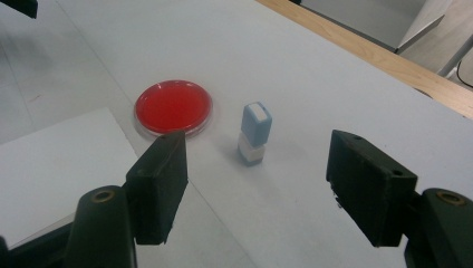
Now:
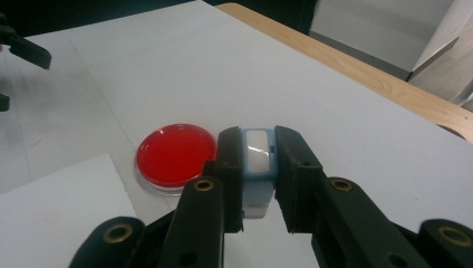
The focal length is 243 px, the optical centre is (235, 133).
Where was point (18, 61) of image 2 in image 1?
[4, 20]
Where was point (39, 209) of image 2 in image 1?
[47, 154]
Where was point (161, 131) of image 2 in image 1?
[159, 85]
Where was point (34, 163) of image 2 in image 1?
[36, 115]
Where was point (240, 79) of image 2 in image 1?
[231, 43]
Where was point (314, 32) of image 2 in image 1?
[304, 7]
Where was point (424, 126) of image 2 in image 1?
[399, 87]
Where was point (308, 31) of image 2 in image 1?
[299, 2]
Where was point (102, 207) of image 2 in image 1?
[105, 152]
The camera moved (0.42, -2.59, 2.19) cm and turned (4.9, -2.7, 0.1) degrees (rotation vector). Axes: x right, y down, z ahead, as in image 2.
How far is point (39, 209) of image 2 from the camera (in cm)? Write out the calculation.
In image 1: (47, 154)
Lens distortion: small
Corrected for the turn = (47, 154) rotated by (-4.9, 2.7, -0.1) degrees = (63, 174)
Shift in y = 174 - 209 = -35 px
Pixels from centre = 174 - 133 = 41 px
Depth = (focal length × move down - pixels from centre × move ahead) / shift = (243 × (-2.59) - 41 × 2.19) / (-35) = (-629.37 - 89.79) / (-35) = -719.16 / (-35) = 20.5 cm
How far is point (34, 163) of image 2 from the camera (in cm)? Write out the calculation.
In image 1: (36, 115)
Lens distortion: small
Corrected for the turn = (36, 115) rotated by (-4.9, 2.7, -0.1) degrees = (55, 136)
Shift in y = 136 - 163 = -27 px
Pixels from centre = 136 - 133 = 3 px
Depth = (focal length × move down - pixels from centre × move ahead) / shift = (243 × (-2.59) - 3 × 2.19) / (-27) = (-629.37 - 6.57) / (-27) = -635.94 / (-27) = 23.6 cm
